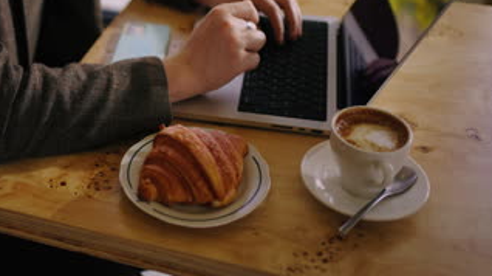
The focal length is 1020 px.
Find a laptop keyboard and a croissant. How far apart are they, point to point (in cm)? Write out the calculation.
Laptop keyboard: at (290, 76), depth ≈ 136.8 cm
Croissant: at (192, 166), depth ≈ 112.3 cm
Offset in the image plane ≈ 17.5 cm
Depth offset = 136.8 - 112.3 = 24.5 cm
Total distance = √(offset in the image plane² + depth offset²) = √(17.5² + 24.5²) = 30.1 cm
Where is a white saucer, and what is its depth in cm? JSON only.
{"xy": [348, 203], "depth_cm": 112.4}
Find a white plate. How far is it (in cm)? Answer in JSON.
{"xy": [197, 213], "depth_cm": 111.7}
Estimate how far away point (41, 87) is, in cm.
123.2
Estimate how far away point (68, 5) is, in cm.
169.6
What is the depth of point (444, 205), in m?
1.139
